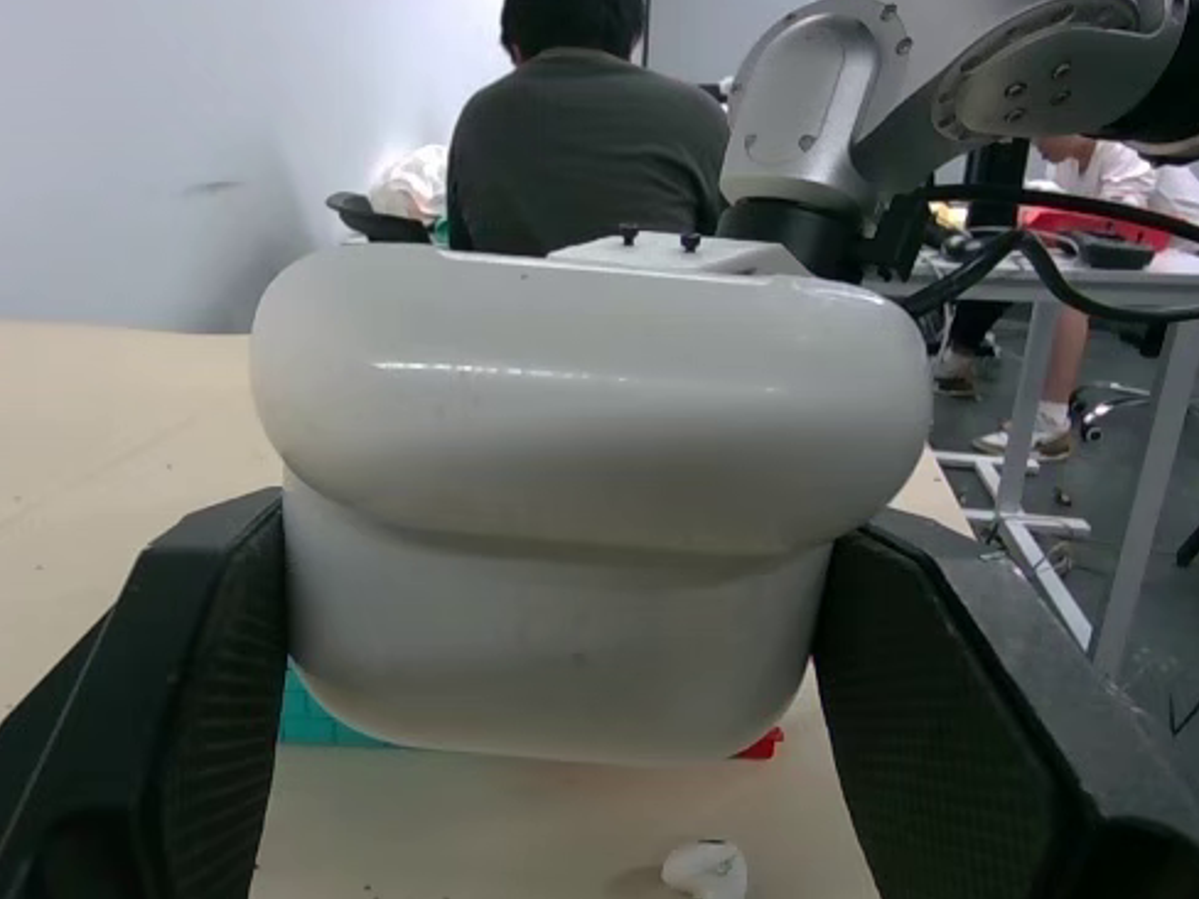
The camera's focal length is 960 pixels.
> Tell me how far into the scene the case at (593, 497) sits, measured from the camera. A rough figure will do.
I'd say 75 mm.
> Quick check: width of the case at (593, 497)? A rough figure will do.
About 53 mm, judging by the image.
